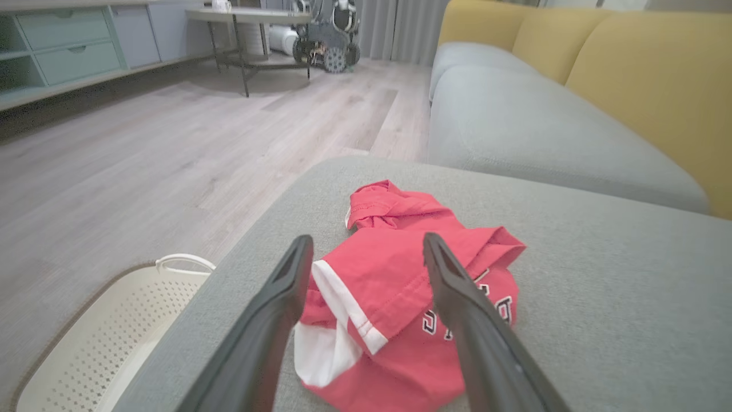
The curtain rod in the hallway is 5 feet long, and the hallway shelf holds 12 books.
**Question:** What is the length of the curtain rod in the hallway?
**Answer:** 5 feet.

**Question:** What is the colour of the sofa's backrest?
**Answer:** Mustard yellow.

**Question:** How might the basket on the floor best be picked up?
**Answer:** By its handle.

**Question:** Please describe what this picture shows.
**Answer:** A two-fingered gripper is positioned over a crumpled piece of fabric on a sofa in a living room, with a basket on the floor to the left.

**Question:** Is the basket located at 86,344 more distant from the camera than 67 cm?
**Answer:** no

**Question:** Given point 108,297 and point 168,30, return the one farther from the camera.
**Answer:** point 168,30

